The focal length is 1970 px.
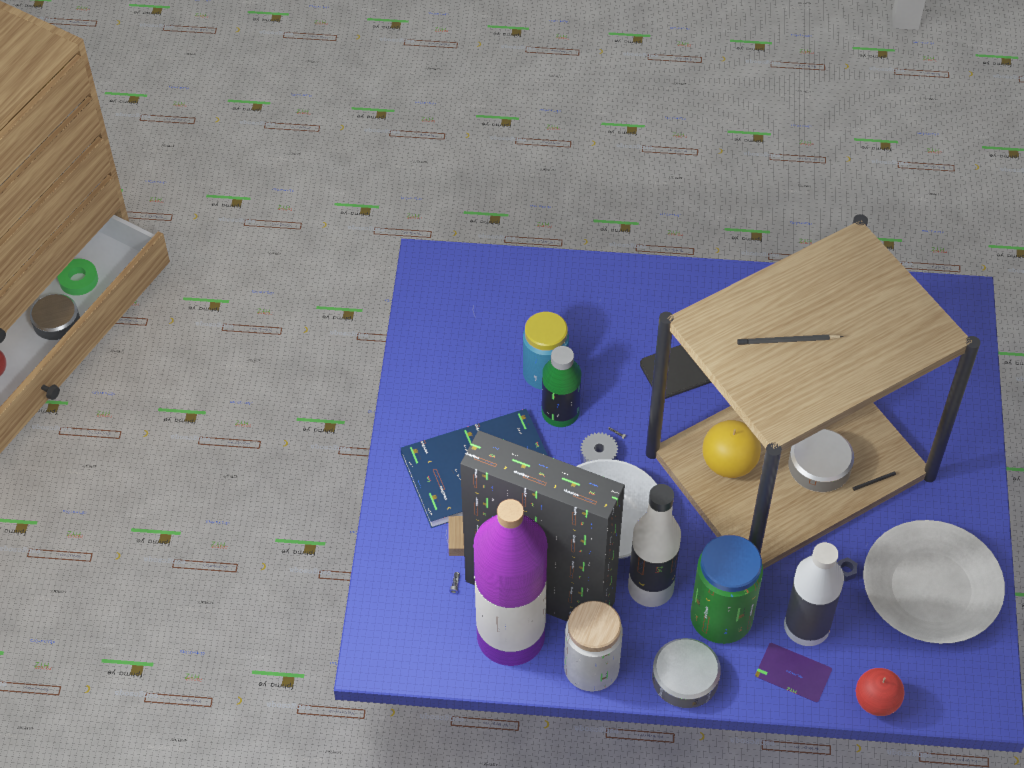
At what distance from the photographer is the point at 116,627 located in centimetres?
323.2

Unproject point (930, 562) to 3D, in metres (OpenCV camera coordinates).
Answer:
(0.552, 0.235, 2.597)

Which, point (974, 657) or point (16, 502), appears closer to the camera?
point (974, 657)

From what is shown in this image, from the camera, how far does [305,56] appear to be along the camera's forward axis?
3968 mm

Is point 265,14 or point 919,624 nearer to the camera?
point 919,624

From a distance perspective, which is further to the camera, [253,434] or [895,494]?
[253,434]

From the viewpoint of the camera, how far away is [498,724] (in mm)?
3133

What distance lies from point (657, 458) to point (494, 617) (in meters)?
0.40

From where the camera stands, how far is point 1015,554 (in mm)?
3308

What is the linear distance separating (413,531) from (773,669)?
508 millimetres

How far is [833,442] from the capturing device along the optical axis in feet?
8.69

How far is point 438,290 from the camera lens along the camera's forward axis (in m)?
2.86

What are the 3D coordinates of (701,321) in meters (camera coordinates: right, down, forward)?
(0.235, -0.077, 2.440)

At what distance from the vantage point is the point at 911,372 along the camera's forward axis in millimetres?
2396

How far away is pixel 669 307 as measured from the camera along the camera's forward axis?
2.84 m

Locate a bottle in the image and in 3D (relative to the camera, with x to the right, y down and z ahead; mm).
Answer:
(561, 388), at (67, 6, 2647)

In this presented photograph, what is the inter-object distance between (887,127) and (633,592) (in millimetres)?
1618

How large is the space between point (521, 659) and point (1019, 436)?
1.31 m
